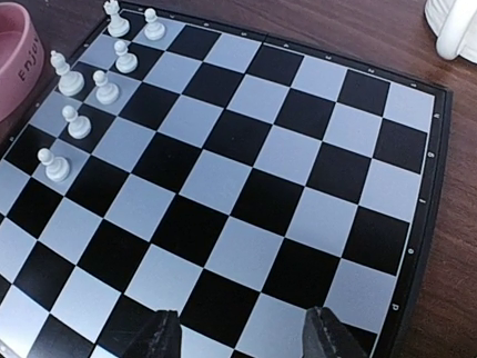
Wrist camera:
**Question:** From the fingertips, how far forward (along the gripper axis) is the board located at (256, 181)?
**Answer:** Approximately 117 mm

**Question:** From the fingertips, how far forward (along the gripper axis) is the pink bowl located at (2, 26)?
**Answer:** Approximately 262 mm

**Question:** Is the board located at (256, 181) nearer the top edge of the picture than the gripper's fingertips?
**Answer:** Yes

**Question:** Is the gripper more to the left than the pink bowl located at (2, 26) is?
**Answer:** No

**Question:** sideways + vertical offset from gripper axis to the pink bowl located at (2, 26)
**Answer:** Left by 232 mm, then up by 52 mm

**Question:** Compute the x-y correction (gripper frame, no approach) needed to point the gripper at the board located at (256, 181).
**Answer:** Right by 9 mm, then down by 26 mm

